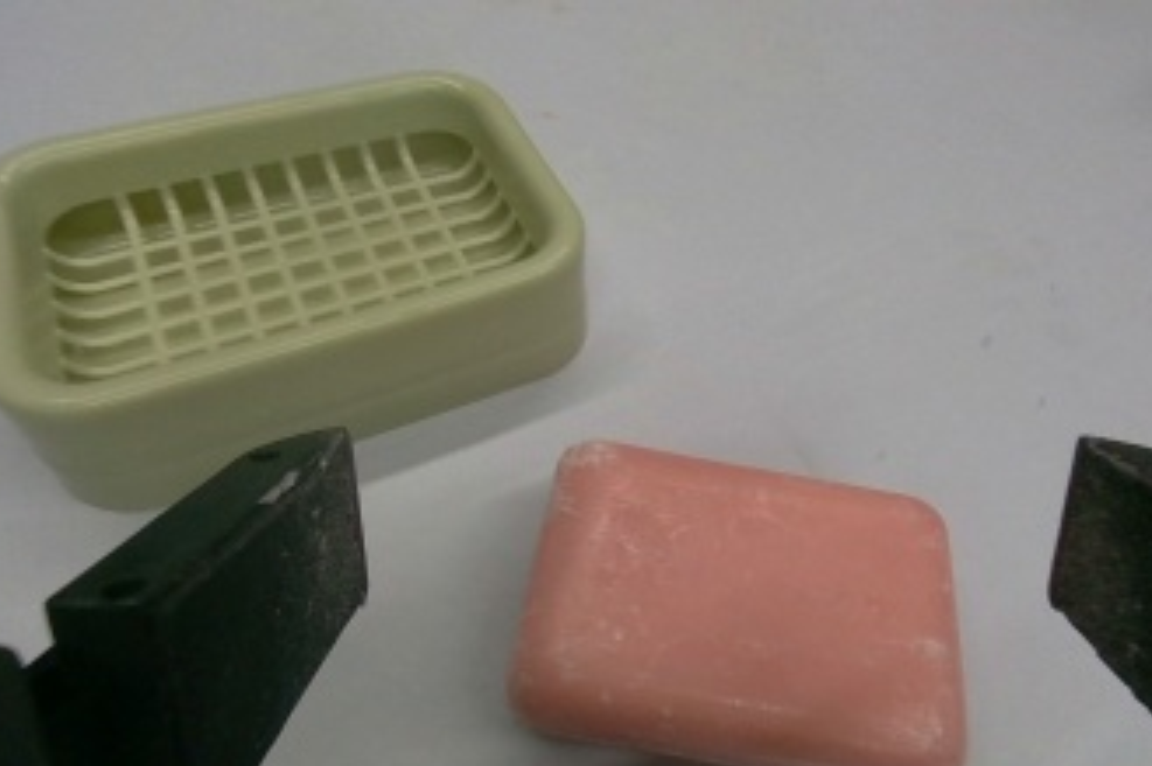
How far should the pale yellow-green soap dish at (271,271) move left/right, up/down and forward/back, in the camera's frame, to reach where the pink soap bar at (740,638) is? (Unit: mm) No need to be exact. right by 102 millimetres, down by 71 millimetres, back by 52 millimetres
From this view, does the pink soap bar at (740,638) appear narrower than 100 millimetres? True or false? true
